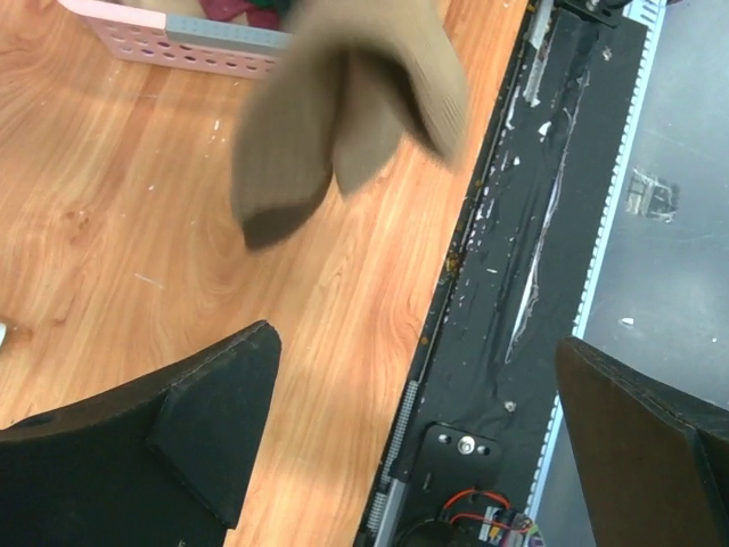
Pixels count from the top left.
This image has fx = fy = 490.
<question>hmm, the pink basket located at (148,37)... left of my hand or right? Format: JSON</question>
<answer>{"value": "left"}</answer>
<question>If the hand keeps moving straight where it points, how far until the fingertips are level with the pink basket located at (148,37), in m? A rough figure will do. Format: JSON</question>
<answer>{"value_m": 0.26}</answer>
